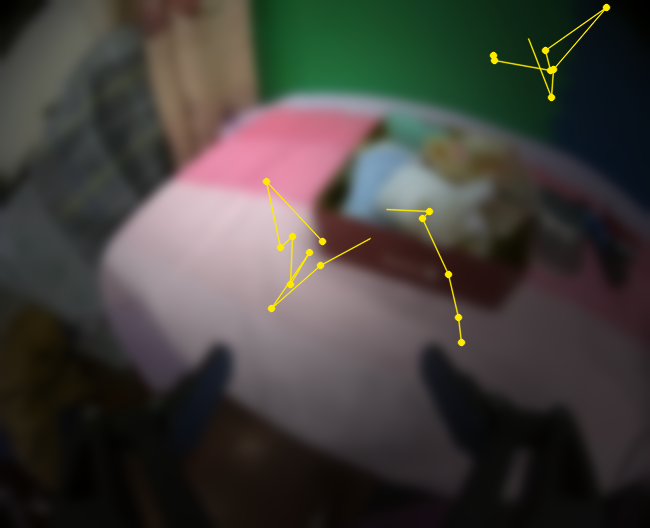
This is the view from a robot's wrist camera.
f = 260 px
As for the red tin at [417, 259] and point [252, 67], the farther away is point [252, 67].
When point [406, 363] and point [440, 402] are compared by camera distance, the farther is point [406, 363].
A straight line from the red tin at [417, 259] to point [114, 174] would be 77 centimetres long.
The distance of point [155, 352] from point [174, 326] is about 23 centimetres.
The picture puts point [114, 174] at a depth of 52 centimetres.
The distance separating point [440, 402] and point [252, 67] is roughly 73 centimetres.
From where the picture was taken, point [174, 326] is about 20 centimetres away.
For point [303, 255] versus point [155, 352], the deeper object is point [155, 352].
